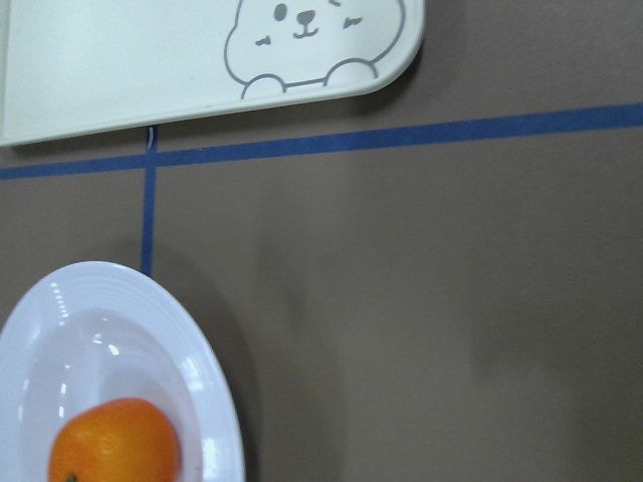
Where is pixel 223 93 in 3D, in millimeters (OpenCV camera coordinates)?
(-62, -92, 292)

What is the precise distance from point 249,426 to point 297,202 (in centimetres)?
13.3

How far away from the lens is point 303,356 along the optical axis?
25.6cm

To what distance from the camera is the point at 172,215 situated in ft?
1.01

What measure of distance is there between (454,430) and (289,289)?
0.11m

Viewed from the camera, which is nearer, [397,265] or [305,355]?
[397,265]

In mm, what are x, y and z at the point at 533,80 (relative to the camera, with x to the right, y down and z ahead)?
(96, -72, 211)

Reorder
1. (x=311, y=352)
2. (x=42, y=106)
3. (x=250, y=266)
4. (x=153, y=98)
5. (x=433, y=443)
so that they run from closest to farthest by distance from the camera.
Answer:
(x=433, y=443) < (x=311, y=352) < (x=250, y=266) < (x=153, y=98) < (x=42, y=106)

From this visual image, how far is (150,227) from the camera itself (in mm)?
316

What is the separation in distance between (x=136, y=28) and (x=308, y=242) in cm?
21.1

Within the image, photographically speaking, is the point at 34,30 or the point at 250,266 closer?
the point at 250,266

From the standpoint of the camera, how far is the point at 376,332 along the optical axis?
23.7cm

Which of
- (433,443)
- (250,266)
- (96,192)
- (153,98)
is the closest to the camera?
(433,443)

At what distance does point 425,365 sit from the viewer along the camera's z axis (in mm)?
225

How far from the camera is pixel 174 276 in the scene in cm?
30.3

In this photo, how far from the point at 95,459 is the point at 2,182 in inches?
10.86

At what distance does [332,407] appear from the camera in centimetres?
24.6

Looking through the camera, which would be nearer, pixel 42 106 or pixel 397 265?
pixel 397 265

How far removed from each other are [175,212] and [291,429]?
0.508 ft

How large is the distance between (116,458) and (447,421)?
177 millimetres

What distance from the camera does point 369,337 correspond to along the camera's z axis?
0.24 meters

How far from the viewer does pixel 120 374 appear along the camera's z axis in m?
0.30

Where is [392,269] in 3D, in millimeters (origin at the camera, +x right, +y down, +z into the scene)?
(35, 15, 235)
